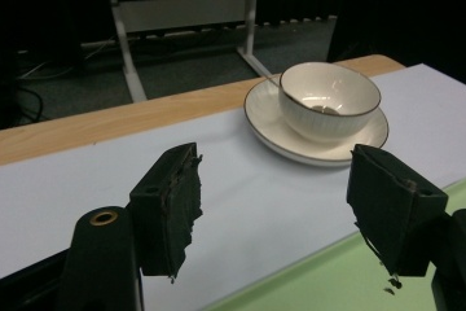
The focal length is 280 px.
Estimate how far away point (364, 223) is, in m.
0.10
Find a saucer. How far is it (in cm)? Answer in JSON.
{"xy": [268, 122], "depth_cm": 36.8}
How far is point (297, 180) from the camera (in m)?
0.31
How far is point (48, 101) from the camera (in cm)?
144.4
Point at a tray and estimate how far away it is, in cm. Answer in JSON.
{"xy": [337, 280], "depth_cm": 23.2}
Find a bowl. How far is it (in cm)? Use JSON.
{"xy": [329, 96], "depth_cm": 36.7}
